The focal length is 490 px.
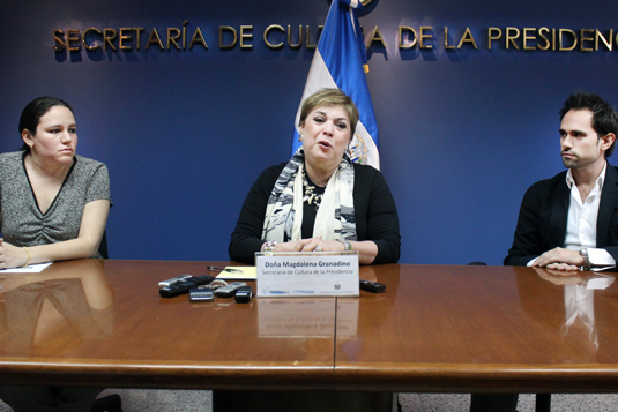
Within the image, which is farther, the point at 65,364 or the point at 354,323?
the point at 354,323

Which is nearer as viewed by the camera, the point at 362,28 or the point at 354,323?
the point at 354,323

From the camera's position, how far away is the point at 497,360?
85 centimetres

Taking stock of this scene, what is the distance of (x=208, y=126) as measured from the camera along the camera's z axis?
11.0 ft

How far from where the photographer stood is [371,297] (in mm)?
1295

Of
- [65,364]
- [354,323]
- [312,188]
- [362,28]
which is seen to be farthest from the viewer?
[362,28]

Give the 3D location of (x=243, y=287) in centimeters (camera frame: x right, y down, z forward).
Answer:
(-17, 22, 130)

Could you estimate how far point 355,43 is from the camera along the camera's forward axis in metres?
3.04

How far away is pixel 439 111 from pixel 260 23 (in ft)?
4.41

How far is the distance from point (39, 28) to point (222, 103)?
1.38 meters

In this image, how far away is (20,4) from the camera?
3.39 m

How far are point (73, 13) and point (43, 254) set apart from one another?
2.32 metres

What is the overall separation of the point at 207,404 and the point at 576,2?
3287 millimetres

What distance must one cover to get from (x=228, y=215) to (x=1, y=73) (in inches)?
73.6

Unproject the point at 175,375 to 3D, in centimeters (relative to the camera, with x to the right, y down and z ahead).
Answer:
(-22, 28, 83)

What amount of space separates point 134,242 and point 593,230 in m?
2.80

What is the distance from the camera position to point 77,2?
11.0ft

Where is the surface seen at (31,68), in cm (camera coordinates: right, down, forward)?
(-192, -96, 340)

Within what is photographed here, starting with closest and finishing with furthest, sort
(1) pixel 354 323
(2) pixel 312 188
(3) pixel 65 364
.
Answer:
(3) pixel 65 364 < (1) pixel 354 323 < (2) pixel 312 188

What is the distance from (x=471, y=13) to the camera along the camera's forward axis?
10.5 feet

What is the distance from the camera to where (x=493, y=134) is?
3260 mm

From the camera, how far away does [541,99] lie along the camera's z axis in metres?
3.22
